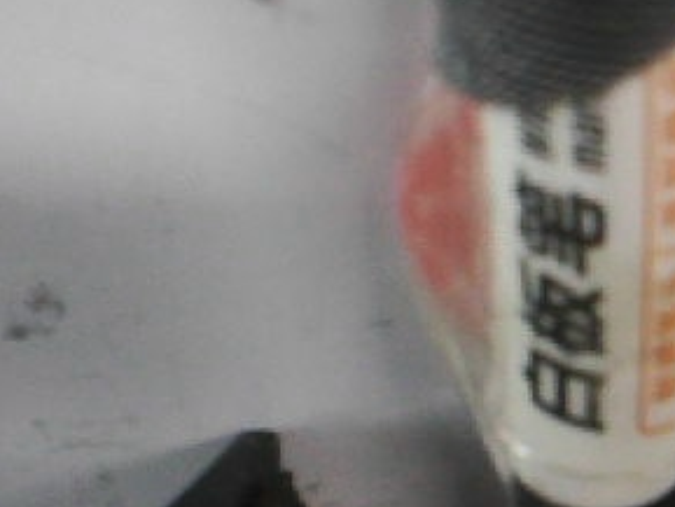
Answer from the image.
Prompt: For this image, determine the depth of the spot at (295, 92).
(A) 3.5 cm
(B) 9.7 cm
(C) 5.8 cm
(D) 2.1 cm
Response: (B)

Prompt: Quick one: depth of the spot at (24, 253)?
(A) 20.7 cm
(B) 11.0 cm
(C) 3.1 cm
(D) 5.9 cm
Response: (B)

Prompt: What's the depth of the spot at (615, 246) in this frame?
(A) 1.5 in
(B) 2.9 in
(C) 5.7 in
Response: (B)

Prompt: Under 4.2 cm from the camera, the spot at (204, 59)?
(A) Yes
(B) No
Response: (B)

